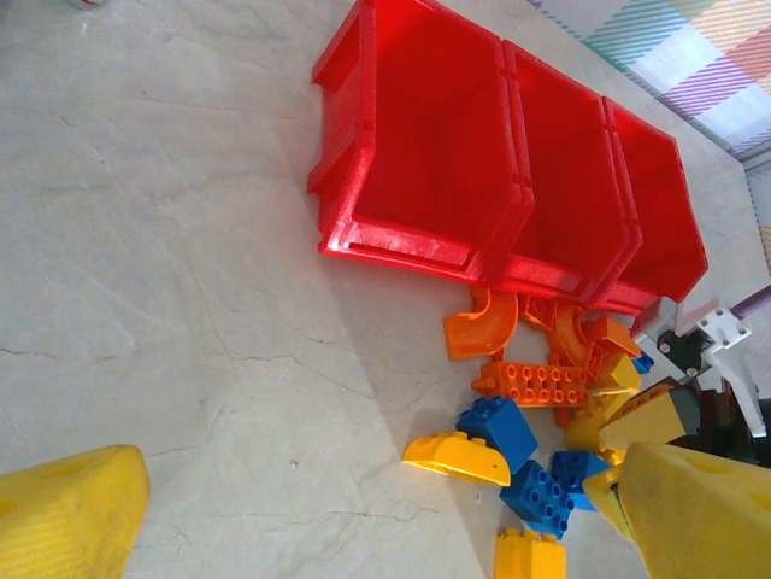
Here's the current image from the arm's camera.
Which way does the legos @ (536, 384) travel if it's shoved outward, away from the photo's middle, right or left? right
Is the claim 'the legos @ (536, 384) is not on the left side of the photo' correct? yes
